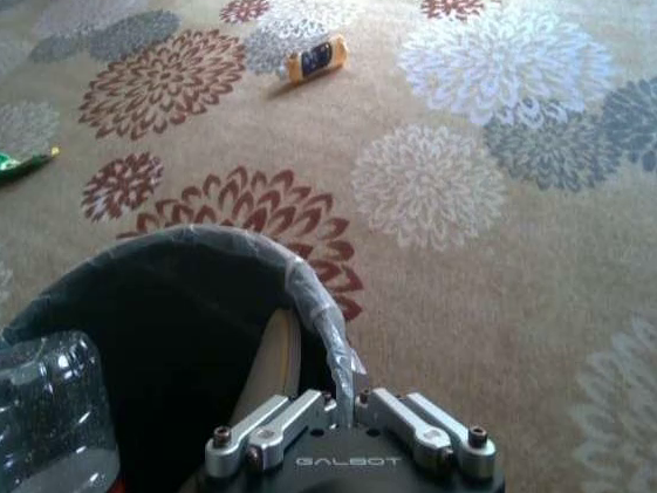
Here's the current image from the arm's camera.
Prompt: Which is nearest the camera out of point x=285, y=35 and point x=580, y=436?
Response: point x=580, y=436

Prompt: What distance separates point x=540, y=56 from the camera?
Response: 44.2in

Prompt: In terms of distance to the camera, which is greater: the orange-black tube at x=319, y=56 or point x=105, y=286?
Response: the orange-black tube at x=319, y=56

Prompt: Give me the difference in range between point x=148, y=164 and point x=132, y=364, the first being farther.
Response: 30.4in

Prompt: Report the depth value at point x=246, y=76.
Response: 48.8in

